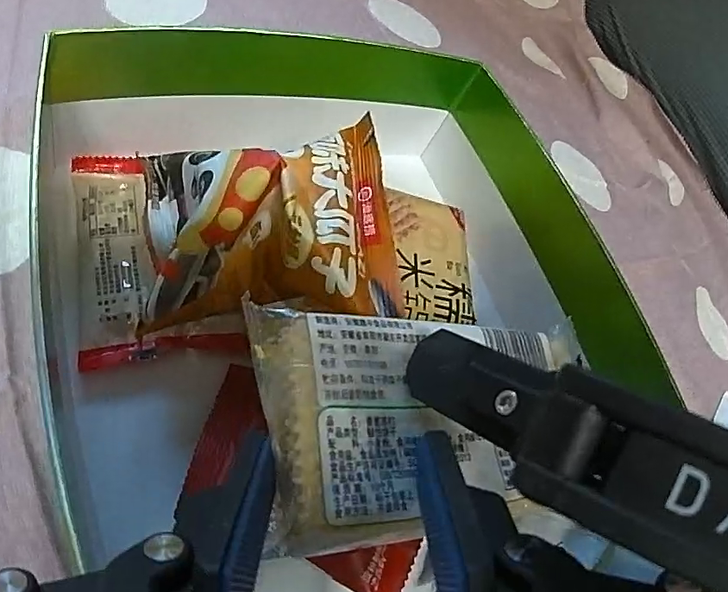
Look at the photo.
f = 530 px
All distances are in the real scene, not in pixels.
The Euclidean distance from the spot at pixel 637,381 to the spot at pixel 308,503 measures 148 mm.
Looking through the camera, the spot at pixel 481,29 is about 465 mm away.
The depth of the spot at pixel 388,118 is 257 mm.
